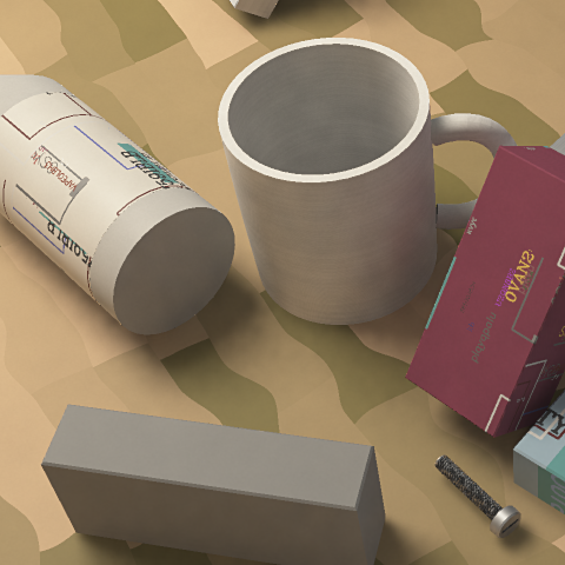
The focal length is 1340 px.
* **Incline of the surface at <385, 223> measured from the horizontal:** 89 deg
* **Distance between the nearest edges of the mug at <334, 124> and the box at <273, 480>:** 8 cm
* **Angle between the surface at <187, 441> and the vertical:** 90 deg
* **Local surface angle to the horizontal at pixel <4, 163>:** 45 deg
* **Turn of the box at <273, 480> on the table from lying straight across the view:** 15 deg
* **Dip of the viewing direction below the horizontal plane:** 49 deg
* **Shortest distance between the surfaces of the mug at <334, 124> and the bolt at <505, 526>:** 7 cm
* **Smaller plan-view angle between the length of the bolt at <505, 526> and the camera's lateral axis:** 53 deg
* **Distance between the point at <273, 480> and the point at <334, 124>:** 17 cm
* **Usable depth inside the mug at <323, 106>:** 8 cm
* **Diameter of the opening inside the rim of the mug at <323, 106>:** 7 cm
